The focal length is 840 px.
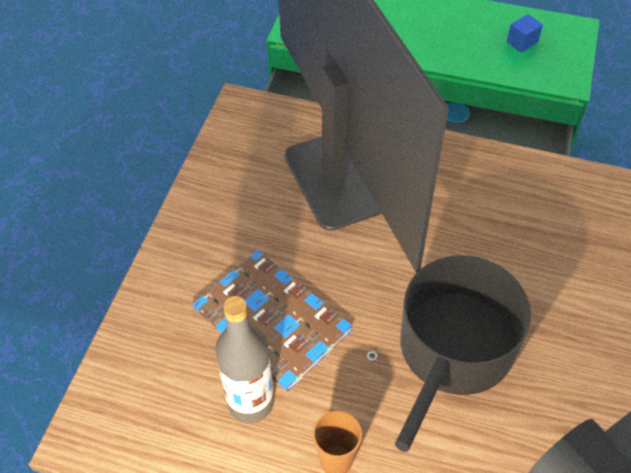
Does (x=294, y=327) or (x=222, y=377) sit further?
(x=294, y=327)

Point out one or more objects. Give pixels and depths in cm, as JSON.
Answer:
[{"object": "pot", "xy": [460, 328], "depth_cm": 143.2}, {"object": "book", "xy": [278, 316], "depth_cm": 143.7}, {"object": "monitor", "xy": [364, 120], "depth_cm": 137.5}, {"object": "cup", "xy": [337, 441], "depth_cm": 130.0}]

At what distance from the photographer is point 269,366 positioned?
1247 millimetres

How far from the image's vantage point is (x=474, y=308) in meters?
1.455

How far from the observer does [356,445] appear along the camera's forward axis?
1246 millimetres

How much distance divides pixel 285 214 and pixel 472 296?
0.378 meters

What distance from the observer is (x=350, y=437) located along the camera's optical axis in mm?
1271

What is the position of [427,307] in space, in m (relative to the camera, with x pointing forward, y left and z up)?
(1.456, -0.193, -0.124)

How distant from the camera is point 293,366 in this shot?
138.2 cm

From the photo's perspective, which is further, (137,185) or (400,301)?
(137,185)

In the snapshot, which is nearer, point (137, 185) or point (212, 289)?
point (212, 289)

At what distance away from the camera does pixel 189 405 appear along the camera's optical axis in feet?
4.455

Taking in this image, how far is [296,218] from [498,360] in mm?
487

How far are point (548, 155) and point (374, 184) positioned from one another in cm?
43.0

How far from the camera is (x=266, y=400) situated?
4.271 feet

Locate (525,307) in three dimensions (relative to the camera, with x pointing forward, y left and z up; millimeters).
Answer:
(1343, -336, -114)

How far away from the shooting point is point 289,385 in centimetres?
136.1

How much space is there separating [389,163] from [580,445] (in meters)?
0.618
